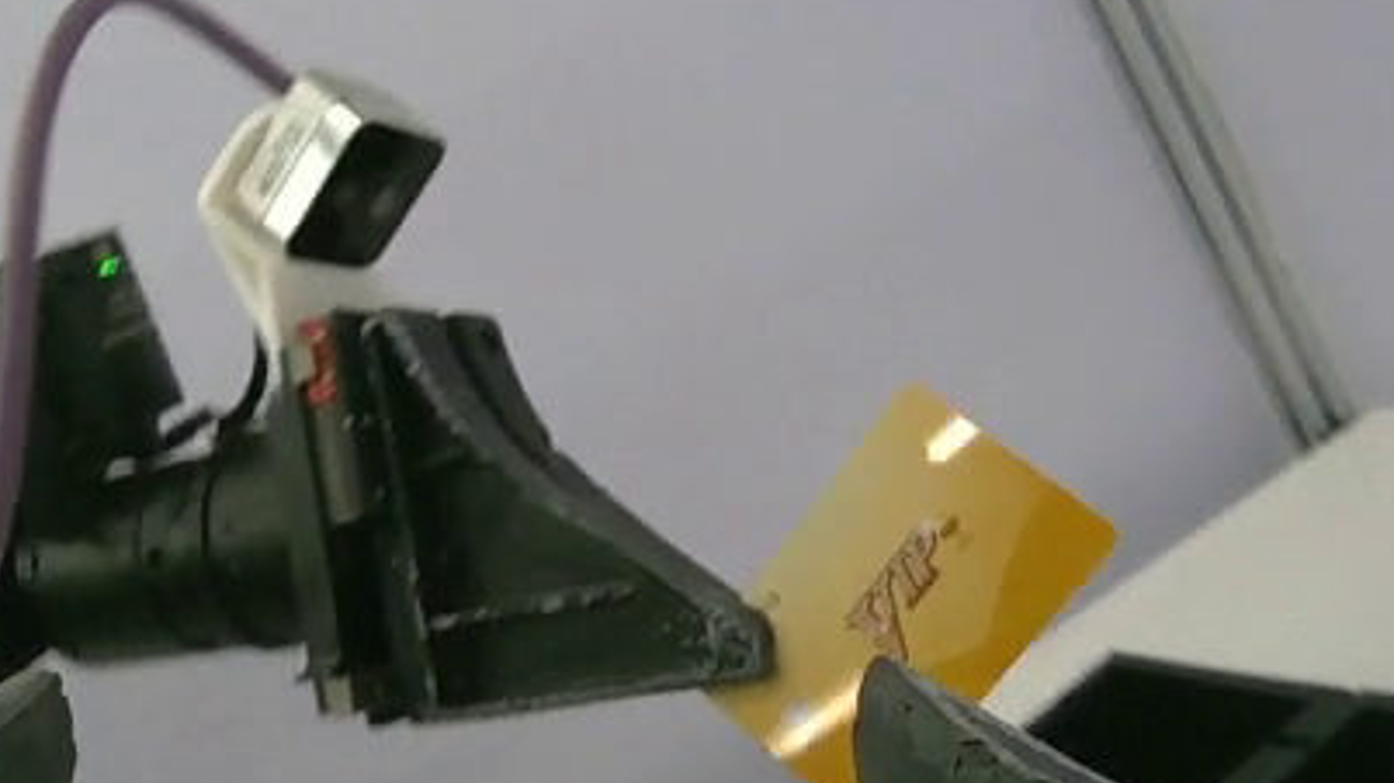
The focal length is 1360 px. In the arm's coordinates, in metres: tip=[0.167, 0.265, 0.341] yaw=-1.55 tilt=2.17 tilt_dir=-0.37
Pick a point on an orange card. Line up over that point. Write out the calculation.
Orange card: pixel (920, 580)
Where the gripper would land: below the picture
Error right in the picture ≈ 0.073 m
Error up in the picture ≈ 0.133 m
Picture right, in the arm's axes = (cos(yaw), sin(yaw)) = (cos(-1.55), sin(-1.55)) = (0.021, -1.000)
Picture up, in the arm's axes = (-sin(yaw), cos(yaw)) = (1.000, 0.021)
Move = error right × picture right + error up × picture up = 0.073 × (0.021, -1.000) + 0.133 × (1.000, 0.021) = (0.135, -0.070) m
Goal = tip + move = (0.167, 0.265) + (0.135, -0.070) = (0.302, 0.195) m
Length of the move = √(0.135² + (-0.070)²) = 0.152 m
Lined up before the move (within 0.02 m)? 0.152 ≥ 0.02, so no
